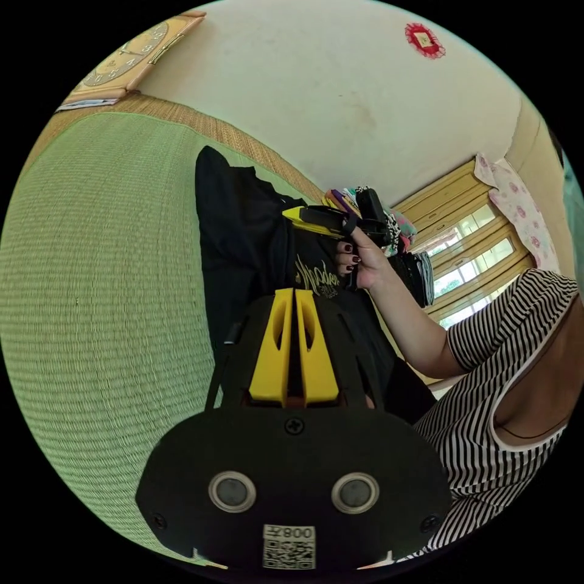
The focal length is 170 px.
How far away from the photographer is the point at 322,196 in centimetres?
91.5

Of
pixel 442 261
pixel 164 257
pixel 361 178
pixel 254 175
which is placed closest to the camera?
pixel 164 257

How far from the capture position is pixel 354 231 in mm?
259

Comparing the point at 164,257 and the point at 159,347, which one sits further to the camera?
the point at 164,257

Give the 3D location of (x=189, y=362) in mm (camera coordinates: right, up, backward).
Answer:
(-93, -57, -129)

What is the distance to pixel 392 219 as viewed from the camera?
0.685 m

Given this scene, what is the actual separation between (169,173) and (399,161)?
1.413 meters

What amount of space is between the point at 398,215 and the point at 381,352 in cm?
106.1

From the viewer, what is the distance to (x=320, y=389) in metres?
0.063

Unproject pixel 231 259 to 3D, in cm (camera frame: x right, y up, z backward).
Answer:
(-7.7, 4.7, -20.0)

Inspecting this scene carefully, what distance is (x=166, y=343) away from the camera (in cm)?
12.1

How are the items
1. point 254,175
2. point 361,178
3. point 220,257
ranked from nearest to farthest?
point 220,257 < point 254,175 < point 361,178

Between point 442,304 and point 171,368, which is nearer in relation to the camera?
point 171,368

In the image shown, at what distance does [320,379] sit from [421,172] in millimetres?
1832

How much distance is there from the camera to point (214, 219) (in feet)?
0.650

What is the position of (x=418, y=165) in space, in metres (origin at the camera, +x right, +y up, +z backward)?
(0.992, 1.061, -0.906)

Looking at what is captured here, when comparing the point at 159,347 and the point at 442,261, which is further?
the point at 442,261

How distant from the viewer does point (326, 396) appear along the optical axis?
61mm

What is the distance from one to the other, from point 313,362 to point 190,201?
0.847 ft

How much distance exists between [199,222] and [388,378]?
62.2cm

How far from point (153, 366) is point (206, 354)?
5.1 cm

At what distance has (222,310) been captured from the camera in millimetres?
172

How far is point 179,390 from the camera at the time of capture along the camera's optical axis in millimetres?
111
